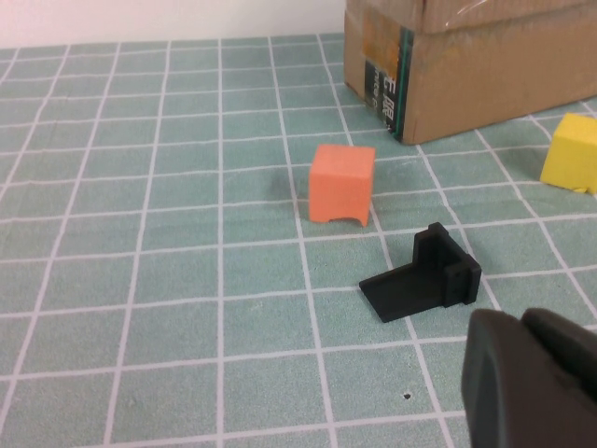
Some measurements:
As the crow flies, the orange block near [341, 183] to the spot at [242, 354] is 5 inches.
The distance separating the spot at [190, 427] and the spot at [88, 410] is roughly 2 inches.
In camera coordinates, the orange block near [341, 183] has a depth of 13 inches.
Looking at the spot at [351, 396] and the spot at [536, 369], what sits nearer the lens is the spot at [536, 369].
The spot at [173, 197] appears at a camera distance of 15 inches.
In this image, the depth of the spot at [190, 427] is roughly 10 inches.
